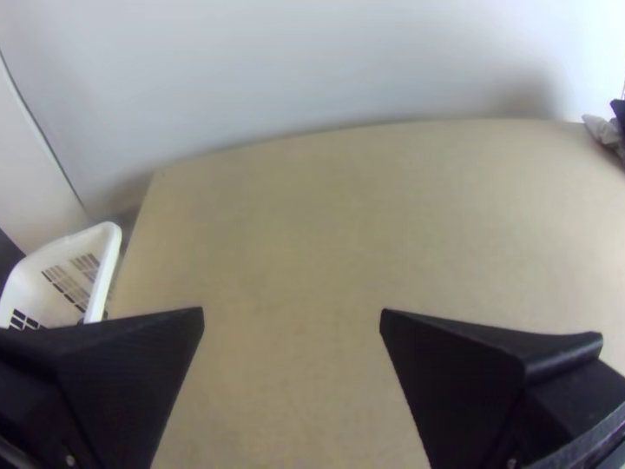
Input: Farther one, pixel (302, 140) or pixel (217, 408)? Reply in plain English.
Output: Seen from the camera, of pixel (302, 140) and pixel (217, 408) the further one is pixel (302, 140).
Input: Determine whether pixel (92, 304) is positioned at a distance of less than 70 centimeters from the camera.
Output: Yes
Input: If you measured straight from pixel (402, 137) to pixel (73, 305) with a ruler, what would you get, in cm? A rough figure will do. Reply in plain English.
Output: As the crow flies, pixel (402, 137) to pixel (73, 305) is 80 centimeters.
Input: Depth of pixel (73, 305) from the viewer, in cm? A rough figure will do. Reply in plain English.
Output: The depth of pixel (73, 305) is 53 centimeters.
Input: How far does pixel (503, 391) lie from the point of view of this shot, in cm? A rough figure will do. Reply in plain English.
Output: The camera's distance to pixel (503, 391) comes out to 5 centimeters.
